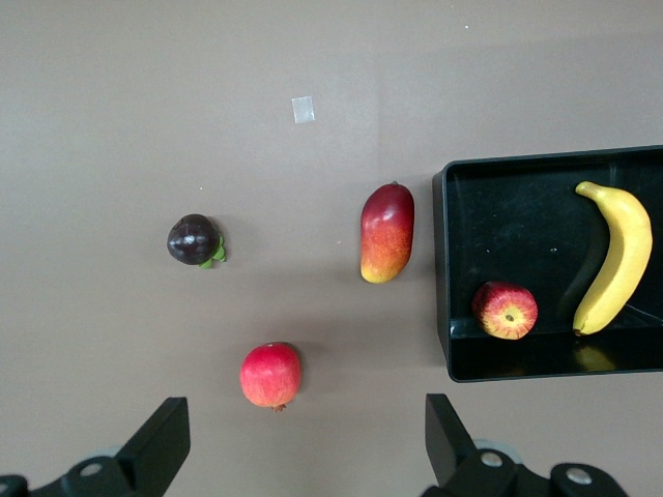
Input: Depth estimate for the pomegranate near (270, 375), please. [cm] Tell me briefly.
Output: It's roughly 48.4 centimetres from the lens.
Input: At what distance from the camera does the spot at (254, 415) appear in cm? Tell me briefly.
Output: Estimated at 56.5 centimetres.
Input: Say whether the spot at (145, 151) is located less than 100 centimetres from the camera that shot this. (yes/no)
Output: Yes
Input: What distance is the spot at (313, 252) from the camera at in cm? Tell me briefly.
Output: Around 52.0 centimetres.
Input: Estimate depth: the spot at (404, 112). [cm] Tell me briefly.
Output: Roughly 48.7 centimetres.
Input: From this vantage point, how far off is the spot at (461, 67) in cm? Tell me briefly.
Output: 47.6 centimetres from the camera.
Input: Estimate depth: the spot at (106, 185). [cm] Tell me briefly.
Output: The depth is 51.4 centimetres.
